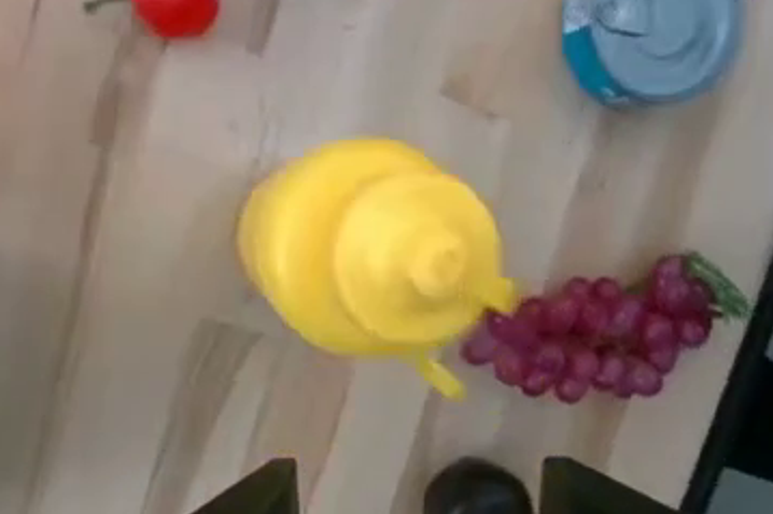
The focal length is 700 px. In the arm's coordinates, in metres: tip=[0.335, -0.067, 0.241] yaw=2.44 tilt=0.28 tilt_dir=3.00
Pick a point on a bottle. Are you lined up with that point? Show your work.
Bottle: at (367, 248)
Going straight down, the gripper lands at: (262, 303)
Error right in the picture ≈ 0.009 m
Error up in the picture ≈ 0.034 m
Picture right, in the arm's axes = (cos(yaw), sin(yaw)) = (cos(2.44), sin(2.44)) = (-0.764, 0.645)
Picture up, in the arm's axes = (-sin(yaw), cos(yaw)) = (-0.645, -0.764)
Move = error right · picture right + error up · picture up = 0.009 · (-0.764, 0.645) + 0.034 · (-0.645, -0.764) = (-0.029, -0.020) m
Goal = tip + move = (0.335, -0.067) + (-0.029, -0.020) = (0.306, -0.087) m
Length of the move = √((-0.029)² + (-0.020)²) = 0.035 m
Lined up (within 0.02 m)? 0.035 ≥ 0.02, so no
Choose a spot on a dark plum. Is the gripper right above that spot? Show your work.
Dark plum: at (481, 510)
Going straight down, the gripper lands at: (262, 303)
Error right in the picture ≈ 0.101 m
Error up in the picture ≈ -0.104 m
Picture right, in the arm's axes = (cos(yaw), sin(yaw)) = (cos(2.44), sin(2.44)) = (-0.764, 0.645)
Picture up, in the arm's axes = (-sin(yaw), cos(yaw)) = (-0.645, -0.764)
Move = error right · picture right + error up · picture up = 0.101 · (-0.764, 0.645) + (-0.104) · (-0.645, -0.764) = (-0.010, 0.145) m
Goal = tip + move = (0.335, -0.067) + (-0.010, 0.145) = (0.325, 0.078) m
Length of the move = √((-0.010)² + 0.145²) = 0.145 m
Lined up (within 0.02 m)? 0.145 ≥ 0.02, so no
